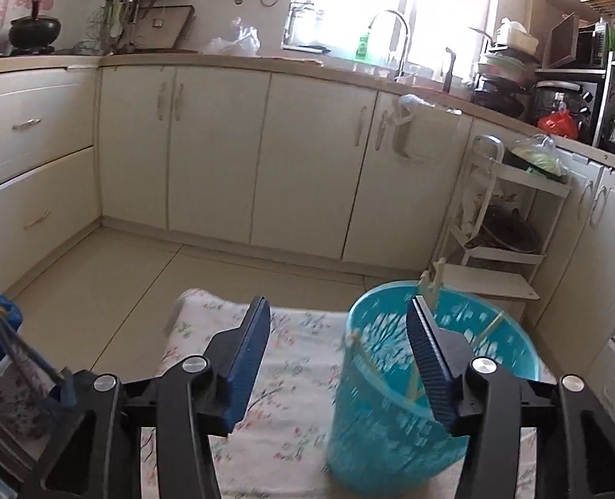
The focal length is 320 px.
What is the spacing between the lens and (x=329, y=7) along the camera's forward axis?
1.270m

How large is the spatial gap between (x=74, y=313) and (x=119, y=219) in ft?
1.817

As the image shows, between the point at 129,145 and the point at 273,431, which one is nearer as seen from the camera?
the point at 273,431

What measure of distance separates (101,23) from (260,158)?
1302 millimetres

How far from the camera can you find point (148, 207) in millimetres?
1223

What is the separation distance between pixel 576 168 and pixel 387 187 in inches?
28.62

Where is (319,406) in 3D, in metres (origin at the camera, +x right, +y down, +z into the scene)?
(0.010, 0.159, 0.293)

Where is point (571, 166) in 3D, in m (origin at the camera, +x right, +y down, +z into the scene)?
(0.942, -0.280, 0.824)

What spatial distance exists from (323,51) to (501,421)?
1668mm

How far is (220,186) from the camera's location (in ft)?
3.805

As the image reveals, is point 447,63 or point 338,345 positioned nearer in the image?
point 338,345

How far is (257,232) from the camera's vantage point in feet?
4.089

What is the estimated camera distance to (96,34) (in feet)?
3.750

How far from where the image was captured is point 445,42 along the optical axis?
1304mm

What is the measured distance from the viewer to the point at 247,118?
40.63 inches

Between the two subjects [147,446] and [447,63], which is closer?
[147,446]

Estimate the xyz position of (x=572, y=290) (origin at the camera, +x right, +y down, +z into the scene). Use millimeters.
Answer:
(882, 163, 794)

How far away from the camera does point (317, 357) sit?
35.5 cm

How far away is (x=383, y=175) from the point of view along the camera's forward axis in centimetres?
109.0

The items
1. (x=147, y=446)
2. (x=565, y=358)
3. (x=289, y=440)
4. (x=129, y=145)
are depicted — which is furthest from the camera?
(x=129, y=145)

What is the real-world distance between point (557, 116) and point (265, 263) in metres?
1.376

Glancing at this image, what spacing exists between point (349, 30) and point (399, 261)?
1.169 metres

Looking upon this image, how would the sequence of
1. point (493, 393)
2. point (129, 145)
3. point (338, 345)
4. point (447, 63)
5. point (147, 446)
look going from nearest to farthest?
point (493, 393), point (147, 446), point (338, 345), point (129, 145), point (447, 63)
